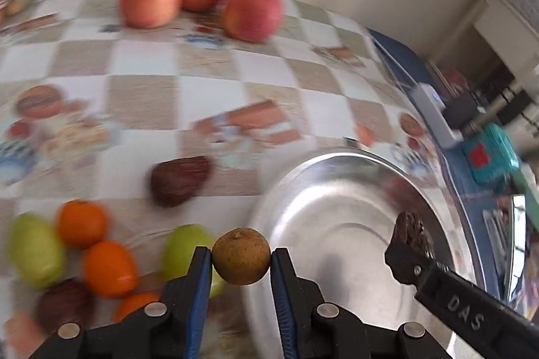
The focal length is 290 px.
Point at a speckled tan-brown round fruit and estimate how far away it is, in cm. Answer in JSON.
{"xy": [241, 256], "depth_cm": 11.4}
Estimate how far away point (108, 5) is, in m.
0.311
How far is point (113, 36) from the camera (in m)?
0.274
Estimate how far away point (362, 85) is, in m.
0.356
